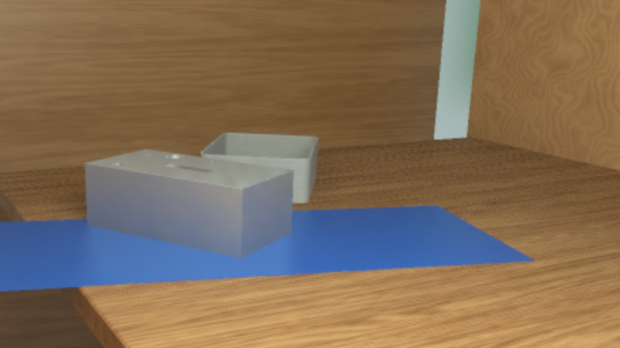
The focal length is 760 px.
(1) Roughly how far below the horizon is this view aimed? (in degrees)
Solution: 12
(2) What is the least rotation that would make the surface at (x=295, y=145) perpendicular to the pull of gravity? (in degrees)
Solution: 90
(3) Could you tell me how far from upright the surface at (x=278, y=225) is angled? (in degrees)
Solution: 0
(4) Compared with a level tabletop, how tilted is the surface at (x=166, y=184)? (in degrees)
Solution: 89
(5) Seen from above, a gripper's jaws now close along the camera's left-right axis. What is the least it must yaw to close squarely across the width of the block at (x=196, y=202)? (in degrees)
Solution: 64
